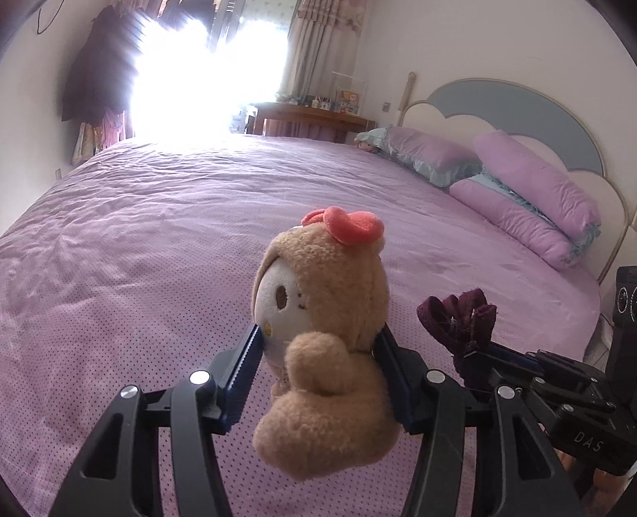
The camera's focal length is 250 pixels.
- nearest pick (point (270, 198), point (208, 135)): point (270, 198)
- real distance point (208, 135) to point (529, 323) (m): 1.450
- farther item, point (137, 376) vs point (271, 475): point (137, 376)
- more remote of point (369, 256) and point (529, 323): point (529, 323)
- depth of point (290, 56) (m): 1.811
